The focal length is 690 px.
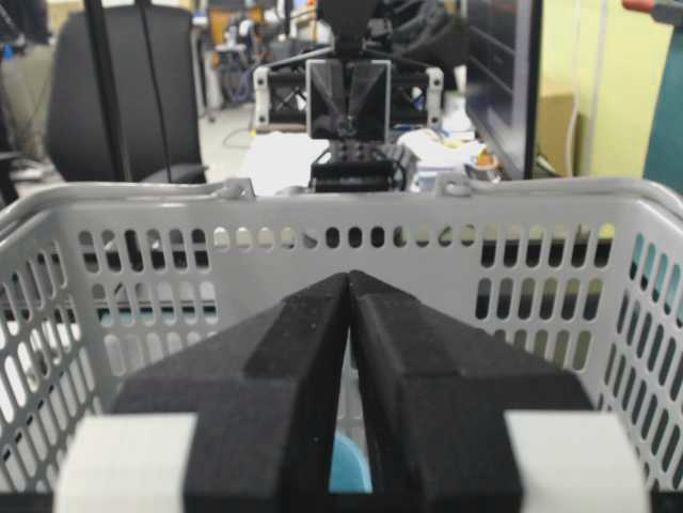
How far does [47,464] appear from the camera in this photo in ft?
1.061

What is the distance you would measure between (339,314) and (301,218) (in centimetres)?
24.8

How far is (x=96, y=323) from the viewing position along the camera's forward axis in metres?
0.382

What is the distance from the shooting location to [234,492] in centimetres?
7.7

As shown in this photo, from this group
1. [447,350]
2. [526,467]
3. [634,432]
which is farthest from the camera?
[634,432]

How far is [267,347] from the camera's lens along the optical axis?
0.099m

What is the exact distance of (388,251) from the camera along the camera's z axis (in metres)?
0.376

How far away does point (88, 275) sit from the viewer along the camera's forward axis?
38.0 centimetres

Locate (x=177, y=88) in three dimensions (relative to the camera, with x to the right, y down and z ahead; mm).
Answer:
(-384, -429, 1667)

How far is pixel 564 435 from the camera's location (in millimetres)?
77

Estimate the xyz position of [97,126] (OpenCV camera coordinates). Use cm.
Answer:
(-58.9, -34.3, 170.2)

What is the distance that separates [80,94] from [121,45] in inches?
6.12

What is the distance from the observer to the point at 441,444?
78 mm

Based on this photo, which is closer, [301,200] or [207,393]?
[207,393]

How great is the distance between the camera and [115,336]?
0.390 meters

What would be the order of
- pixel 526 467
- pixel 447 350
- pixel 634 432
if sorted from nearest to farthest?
pixel 526 467, pixel 447 350, pixel 634 432

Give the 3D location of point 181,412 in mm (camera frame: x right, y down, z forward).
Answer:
(-18, 17, 80)

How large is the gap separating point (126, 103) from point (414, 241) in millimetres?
1476

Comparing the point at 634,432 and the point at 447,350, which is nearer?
the point at 447,350

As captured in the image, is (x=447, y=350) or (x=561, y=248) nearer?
(x=447, y=350)

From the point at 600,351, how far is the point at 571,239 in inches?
2.50

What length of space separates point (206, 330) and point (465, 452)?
43.6 centimetres

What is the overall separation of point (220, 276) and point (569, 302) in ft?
0.628
